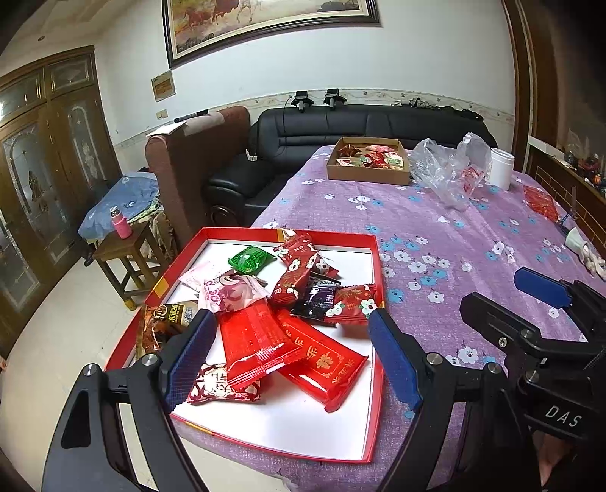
Query: I'd like to know how much farther the spot at pixel 99,179 is than the spot at pixel 188,132 from where the camera is.
Result: 1.0 m
Query: Tell me the distance between the spot at pixel 162,98 and the spot at pixel 188,132.
Result: 1.4 m
Query: Which of the spot at pixel 127,168 and the spot at pixel 428,215 is the camera farther from?
Result: the spot at pixel 127,168
Query: In this image, which is closer: the spot at pixel 400,302 or the spot at pixel 162,98?
Result: the spot at pixel 400,302
